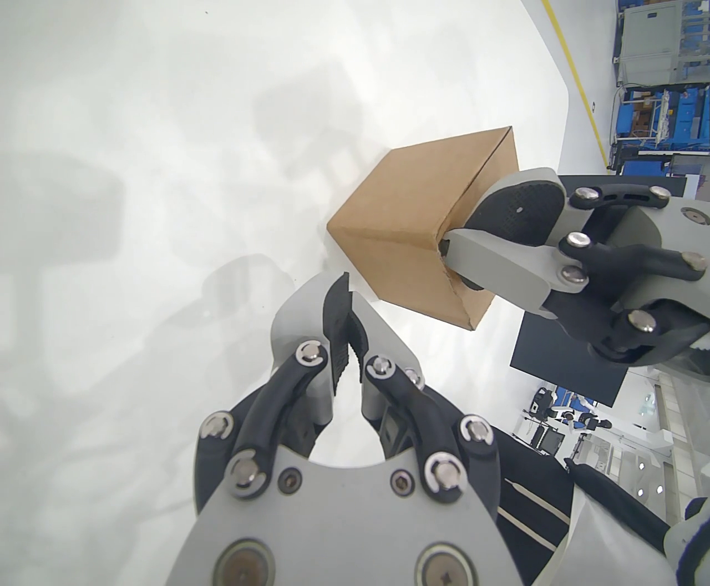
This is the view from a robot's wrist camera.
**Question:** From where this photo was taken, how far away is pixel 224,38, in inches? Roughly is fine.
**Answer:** 4 inches

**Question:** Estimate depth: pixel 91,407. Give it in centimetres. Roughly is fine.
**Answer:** 11 centimetres

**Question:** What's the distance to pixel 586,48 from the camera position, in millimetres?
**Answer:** 2492 millimetres

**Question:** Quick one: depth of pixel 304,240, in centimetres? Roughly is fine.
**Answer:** 16 centimetres

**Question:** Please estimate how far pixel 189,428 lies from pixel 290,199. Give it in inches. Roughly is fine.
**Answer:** 6 inches

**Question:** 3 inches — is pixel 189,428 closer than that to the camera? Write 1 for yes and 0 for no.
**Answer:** 0

